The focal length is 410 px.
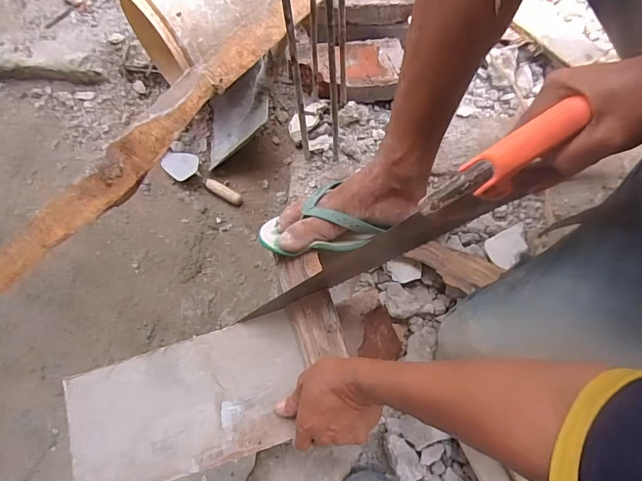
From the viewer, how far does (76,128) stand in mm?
1232

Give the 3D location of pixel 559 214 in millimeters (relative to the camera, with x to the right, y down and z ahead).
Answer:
(367, -40, 628)

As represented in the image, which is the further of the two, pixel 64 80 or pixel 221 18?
pixel 64 80

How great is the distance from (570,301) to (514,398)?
139 millimetres

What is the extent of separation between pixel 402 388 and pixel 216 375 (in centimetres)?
24.5

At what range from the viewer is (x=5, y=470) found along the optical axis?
0.913 m

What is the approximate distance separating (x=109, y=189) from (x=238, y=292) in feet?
1.913

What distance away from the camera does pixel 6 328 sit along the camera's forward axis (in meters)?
1.021

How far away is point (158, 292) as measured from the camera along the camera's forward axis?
3.538 ft

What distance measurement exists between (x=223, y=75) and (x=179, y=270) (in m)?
0.654

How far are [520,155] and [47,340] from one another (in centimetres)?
111.3

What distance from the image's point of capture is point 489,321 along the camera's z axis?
388mm

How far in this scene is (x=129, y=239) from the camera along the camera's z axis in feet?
3.694

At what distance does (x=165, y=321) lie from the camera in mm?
1051

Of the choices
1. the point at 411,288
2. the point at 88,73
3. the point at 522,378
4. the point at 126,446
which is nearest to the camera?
the point at 522,378

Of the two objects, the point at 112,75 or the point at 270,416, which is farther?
the point at 112,75

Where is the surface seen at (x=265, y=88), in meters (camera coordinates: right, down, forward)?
(-0.138, -0.378, 1.050)

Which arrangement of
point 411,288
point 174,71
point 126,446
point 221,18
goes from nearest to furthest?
1. point 126,446
2. point 411,288
3. point 221,18
4. point 174,71

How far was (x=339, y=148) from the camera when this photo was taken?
640 millimetres

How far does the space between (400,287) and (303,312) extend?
163 millimetres

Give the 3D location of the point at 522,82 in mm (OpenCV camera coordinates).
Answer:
(341, -265, 698)

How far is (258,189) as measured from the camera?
117.3cm

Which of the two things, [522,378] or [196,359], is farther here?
[196,359]
